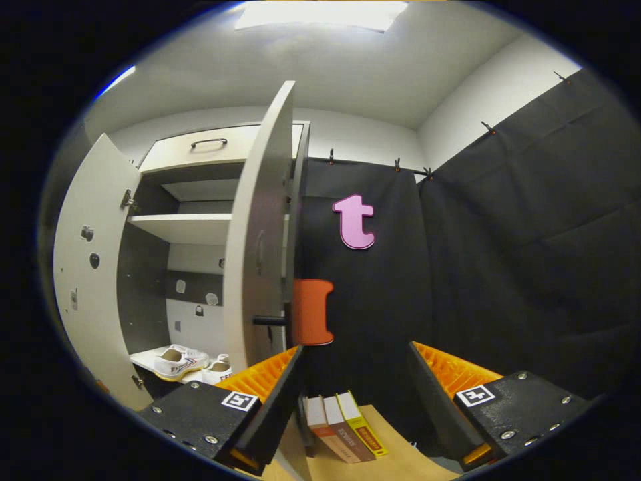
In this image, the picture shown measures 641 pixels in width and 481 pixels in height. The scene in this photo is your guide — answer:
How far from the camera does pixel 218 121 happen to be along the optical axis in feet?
5.020

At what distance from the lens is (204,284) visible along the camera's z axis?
2.114 ft

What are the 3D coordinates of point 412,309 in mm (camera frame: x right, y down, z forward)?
(380, 331, 788)

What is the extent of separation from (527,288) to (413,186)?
79.3cm

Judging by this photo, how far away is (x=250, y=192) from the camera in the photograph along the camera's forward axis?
17.7 centimetres

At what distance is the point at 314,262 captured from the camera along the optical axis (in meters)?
0.887

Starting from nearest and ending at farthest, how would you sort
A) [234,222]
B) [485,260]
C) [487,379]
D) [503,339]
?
[487,379]
[234,222]
[503,339]
[485,260]

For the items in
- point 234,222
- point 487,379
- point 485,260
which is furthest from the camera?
point 485,260

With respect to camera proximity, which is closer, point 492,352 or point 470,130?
point 492,352

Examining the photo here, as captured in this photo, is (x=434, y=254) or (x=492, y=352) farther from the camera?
(x=434, y=254)

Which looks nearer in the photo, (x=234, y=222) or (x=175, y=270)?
(x=234, y=222)

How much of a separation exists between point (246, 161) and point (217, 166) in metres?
0.376

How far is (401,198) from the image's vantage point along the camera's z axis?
980 mm

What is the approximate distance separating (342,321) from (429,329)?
1.253 feet

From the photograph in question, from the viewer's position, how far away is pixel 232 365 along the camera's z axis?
0.429 feet

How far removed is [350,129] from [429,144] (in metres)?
0.718

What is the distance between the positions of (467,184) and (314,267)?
764mm

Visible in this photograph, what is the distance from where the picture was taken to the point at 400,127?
1738 mm

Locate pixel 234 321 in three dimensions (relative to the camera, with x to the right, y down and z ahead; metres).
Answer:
(-0.068, 0.068, 0.143)

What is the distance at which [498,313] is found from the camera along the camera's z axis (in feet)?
1.550

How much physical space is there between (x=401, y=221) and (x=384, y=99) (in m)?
1.474

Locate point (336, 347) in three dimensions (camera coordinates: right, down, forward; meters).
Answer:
(0.049, 0.494, 0.766)

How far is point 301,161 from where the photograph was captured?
47.4 centimetres
